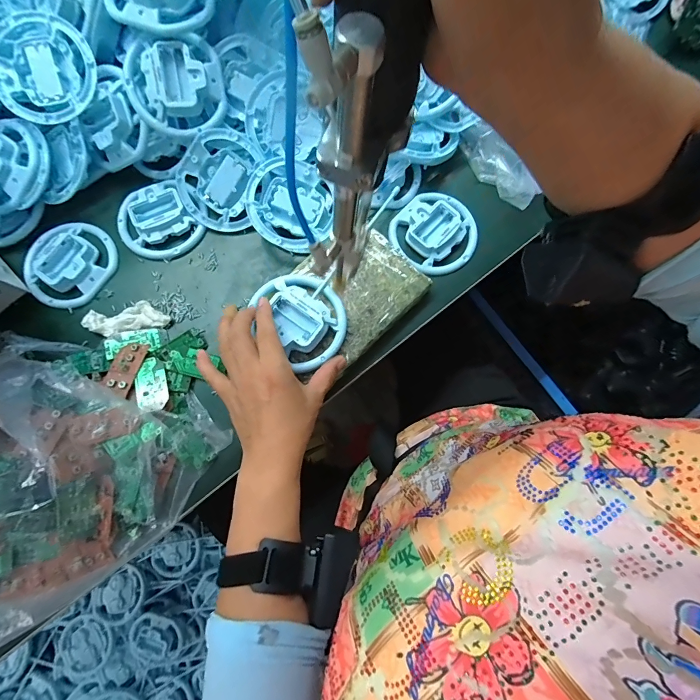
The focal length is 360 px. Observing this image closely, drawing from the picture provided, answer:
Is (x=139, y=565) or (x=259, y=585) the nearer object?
(x=259, y=585)

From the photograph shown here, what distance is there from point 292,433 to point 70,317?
1.012 ft

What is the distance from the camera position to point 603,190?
0.550 ft

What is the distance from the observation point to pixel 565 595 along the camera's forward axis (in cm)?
15.2

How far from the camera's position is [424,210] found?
1.386 ft

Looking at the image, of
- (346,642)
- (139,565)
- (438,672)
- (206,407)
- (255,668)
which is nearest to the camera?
(438,672)

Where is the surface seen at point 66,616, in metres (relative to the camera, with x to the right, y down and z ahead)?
(-0.571, 0.537, 0.727)

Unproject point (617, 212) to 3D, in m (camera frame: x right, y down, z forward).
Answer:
(0.128, -0.066, 0.172)

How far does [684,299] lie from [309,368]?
29.0 centimetres

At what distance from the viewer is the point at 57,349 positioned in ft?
1.224

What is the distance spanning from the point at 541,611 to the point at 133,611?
0.825m

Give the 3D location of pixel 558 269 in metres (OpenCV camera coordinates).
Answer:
(0.104, -0.041, 0.181)

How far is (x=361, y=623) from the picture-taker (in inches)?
7.58

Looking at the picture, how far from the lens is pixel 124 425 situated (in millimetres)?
353

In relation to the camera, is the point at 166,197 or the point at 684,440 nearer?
the point at 684,440

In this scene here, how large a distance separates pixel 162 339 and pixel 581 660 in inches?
16.57

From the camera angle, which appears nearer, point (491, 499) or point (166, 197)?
point (491, 499)

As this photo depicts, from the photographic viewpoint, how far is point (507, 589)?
0.544ft

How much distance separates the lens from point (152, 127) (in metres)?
0.397

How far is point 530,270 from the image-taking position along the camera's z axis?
19.2 cm

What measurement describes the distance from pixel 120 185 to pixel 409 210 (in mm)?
366

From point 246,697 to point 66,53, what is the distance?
1.998 feet

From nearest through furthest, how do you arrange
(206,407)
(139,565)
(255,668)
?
(255,668), (206,407), (139,565)
